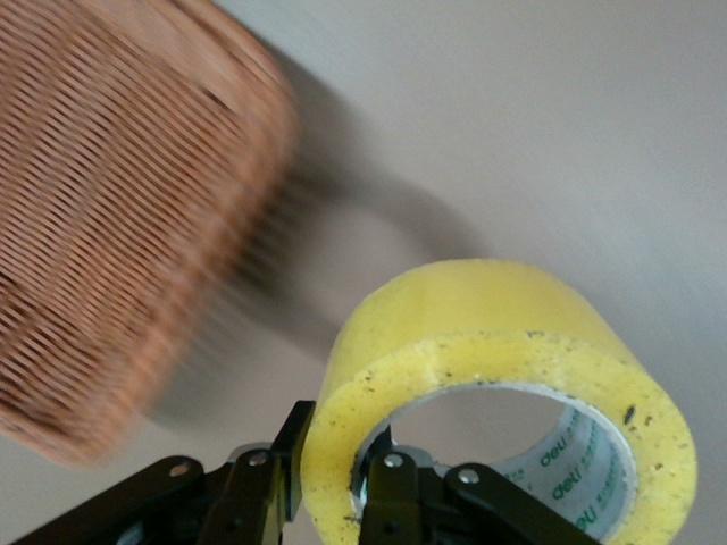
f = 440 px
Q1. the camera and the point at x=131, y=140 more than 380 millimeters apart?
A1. nope

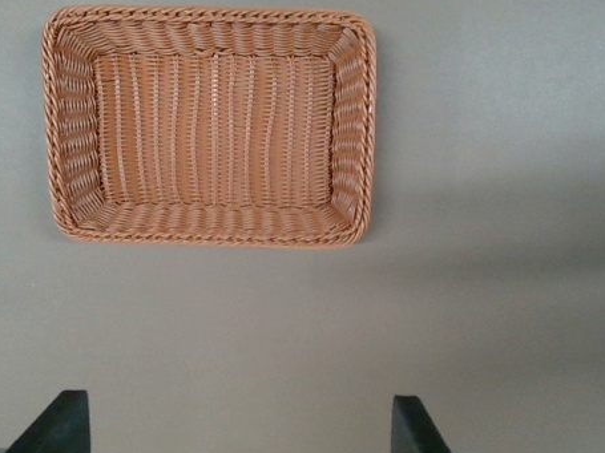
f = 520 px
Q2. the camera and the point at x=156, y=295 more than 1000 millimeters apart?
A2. nope

